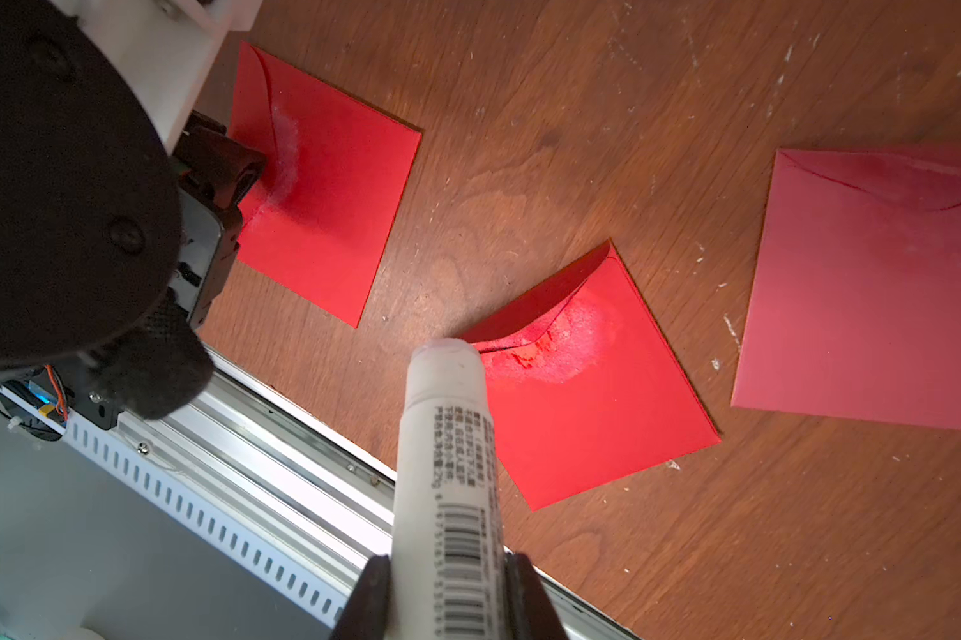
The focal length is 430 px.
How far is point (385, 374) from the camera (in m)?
0.259
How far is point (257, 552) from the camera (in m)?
0.332
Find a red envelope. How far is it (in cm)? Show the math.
Position in the image: (919, 295)
Endpoints: (902, 423), (931, 145)
Apparent size = √((931 − 902)² + (423 − 145)²) = 280 px
Physical size ≈ 10.7 cm
Depth = focal length × physical size / apparent size = 430 × 10.7 / 280 = 16.4 cm
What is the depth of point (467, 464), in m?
0.090
